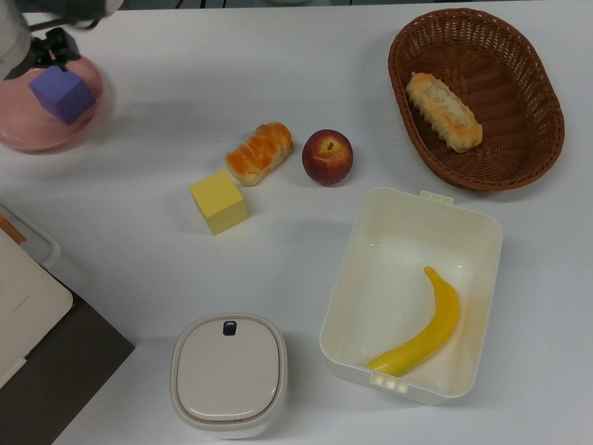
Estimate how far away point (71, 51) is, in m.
0.76
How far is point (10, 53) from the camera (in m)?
0.63
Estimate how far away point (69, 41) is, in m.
0.76
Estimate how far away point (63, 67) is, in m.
0.81
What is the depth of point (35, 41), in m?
0.71
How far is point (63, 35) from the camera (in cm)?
74.4
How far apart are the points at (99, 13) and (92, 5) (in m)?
0.02
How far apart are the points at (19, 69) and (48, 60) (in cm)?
7.7
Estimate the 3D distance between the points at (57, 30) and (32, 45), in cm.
5.1
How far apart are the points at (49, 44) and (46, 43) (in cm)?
0.3
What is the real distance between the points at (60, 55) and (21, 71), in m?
0.09
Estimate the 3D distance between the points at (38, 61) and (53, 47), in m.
0.03
